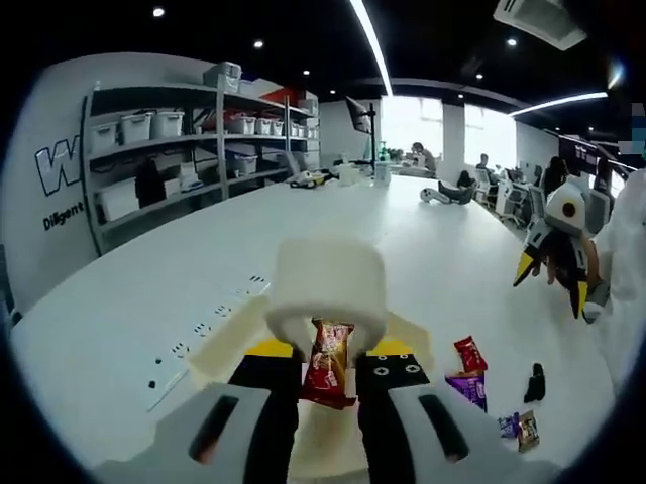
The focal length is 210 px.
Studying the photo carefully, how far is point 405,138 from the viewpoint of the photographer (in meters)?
4.70

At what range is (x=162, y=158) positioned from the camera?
5.625 feet

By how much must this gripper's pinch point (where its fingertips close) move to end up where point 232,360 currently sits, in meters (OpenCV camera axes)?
(-0.091, 0.066, 0.047)

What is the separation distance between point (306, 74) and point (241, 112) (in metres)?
1.60

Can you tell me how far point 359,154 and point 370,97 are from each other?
5.790 ft

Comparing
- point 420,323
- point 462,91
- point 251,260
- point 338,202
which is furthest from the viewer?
point 462,91

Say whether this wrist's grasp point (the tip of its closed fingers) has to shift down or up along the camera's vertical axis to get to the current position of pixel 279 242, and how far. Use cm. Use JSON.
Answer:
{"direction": "up", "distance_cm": 4.9}

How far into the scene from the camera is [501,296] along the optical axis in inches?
9.51

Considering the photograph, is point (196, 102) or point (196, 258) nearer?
point (196, 258)

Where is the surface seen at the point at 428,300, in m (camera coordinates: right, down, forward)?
(0.138, 0.081, 0.261)

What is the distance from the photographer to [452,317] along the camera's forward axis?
226 millimetres

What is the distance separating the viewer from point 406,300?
26.5 centimetres

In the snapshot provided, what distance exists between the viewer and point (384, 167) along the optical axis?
110.7 cm

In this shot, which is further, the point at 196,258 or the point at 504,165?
the point at 504,165

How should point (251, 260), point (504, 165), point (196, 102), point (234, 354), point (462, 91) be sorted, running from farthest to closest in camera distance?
point (504, 165) → point (462, 91) → point (196, 102) → point (251, 260) → point (234, 354)

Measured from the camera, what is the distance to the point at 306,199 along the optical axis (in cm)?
84.0

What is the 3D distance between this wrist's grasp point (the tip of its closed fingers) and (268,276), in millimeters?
224

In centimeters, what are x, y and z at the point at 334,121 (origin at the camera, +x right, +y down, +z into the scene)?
(17.2, -302.9, 476.0)

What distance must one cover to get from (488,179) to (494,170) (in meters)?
0.76

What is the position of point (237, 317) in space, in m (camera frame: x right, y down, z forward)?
(-0.094, 0.079, 0.200)

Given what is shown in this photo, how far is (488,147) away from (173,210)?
258.08 inches

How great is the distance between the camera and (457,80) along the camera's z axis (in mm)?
2909

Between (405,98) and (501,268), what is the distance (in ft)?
18.86

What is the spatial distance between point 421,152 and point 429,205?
343.4 centimetres

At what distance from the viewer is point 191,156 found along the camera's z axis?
203.1cm

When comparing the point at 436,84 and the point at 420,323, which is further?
the point at 436,84

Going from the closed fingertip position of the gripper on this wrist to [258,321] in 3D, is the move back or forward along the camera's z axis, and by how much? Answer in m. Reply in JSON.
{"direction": "forward", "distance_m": 0.096}
